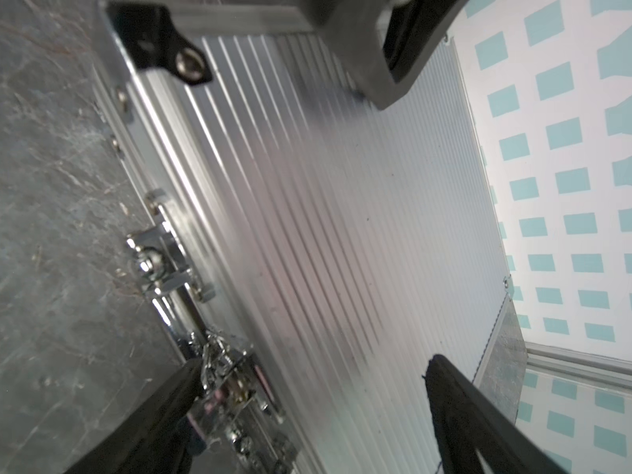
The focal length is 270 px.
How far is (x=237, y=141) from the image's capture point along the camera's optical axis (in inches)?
3.07

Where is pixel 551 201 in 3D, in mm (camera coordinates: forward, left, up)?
(375, -330, 47)

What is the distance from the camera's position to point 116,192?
107 millimetres

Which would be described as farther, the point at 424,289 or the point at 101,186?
the point at 424,289

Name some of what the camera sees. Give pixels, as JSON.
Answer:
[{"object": "shiny metal latch", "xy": [226, 380]}]

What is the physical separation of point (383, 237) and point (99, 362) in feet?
0.409

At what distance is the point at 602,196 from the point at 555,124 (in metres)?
0.105

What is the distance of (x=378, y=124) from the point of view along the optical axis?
126 mm

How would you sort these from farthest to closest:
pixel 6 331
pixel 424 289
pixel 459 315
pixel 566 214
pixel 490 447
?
pixel 566 214 → pixel 459 315 → pixel 424 289 → pixel 6 331 → pixel 490 447

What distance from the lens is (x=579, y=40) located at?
28.4 centimetres

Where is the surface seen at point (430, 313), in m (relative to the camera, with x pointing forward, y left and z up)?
(0.148, -0.063, -0.039)

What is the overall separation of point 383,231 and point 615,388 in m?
0.568

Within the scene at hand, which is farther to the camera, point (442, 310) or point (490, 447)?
point (442, 310)

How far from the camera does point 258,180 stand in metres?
0.082

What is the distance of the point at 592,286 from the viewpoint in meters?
0.398

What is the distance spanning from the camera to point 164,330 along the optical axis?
0.116m

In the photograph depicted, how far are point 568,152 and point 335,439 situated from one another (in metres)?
0.428

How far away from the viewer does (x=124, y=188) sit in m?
0.109
